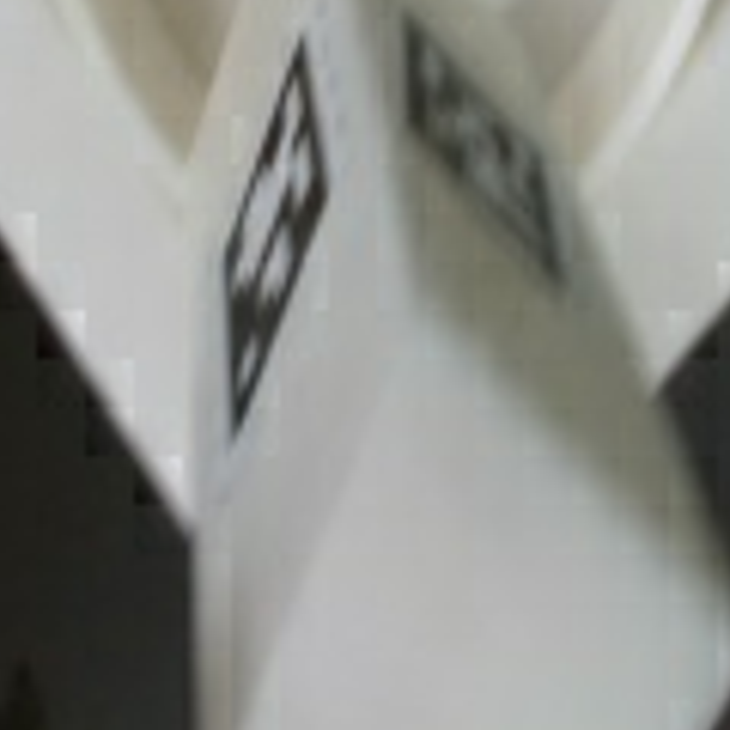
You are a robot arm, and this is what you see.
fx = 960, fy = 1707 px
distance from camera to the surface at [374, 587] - 82 mm
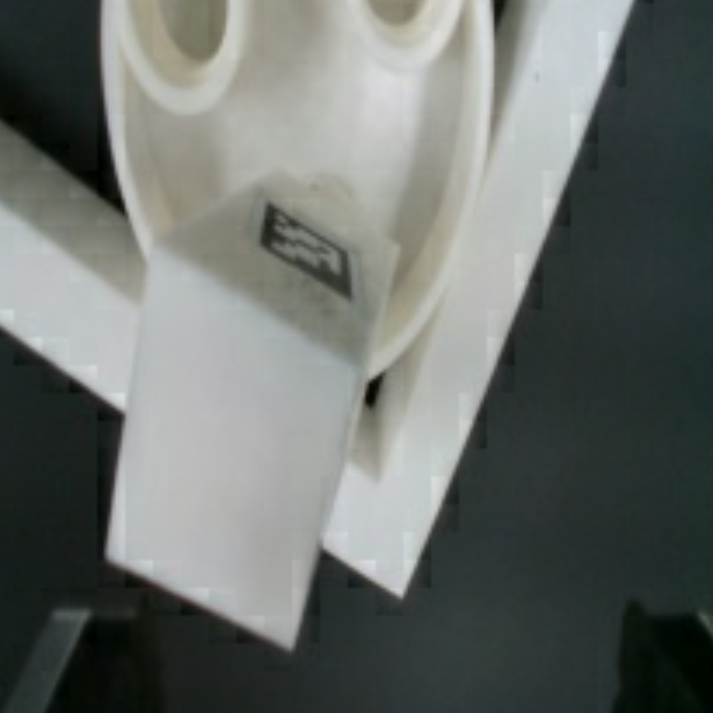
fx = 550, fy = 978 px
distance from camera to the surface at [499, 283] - 161 mm
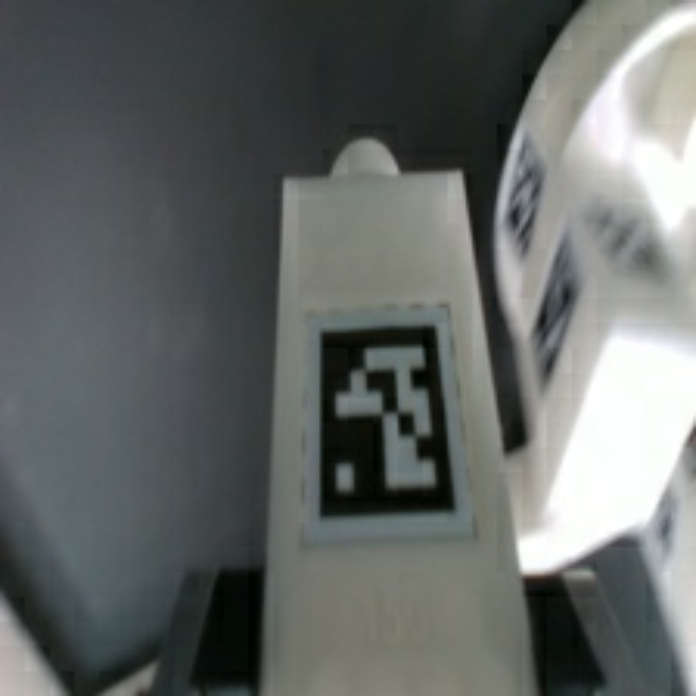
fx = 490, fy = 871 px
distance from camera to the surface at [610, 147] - 196 mm
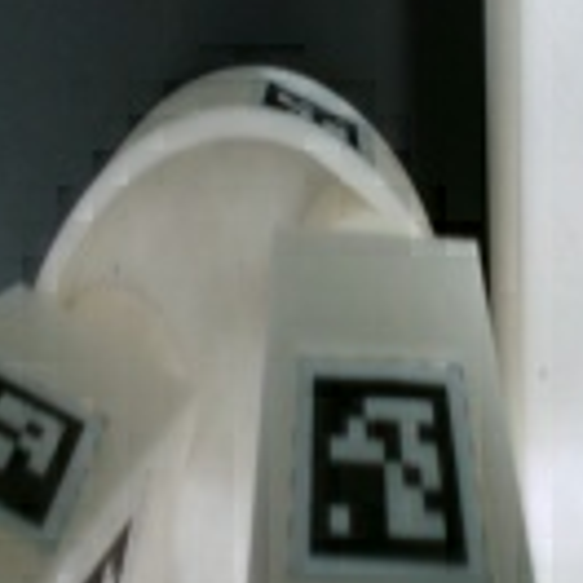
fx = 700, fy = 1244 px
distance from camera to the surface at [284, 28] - 159 mm
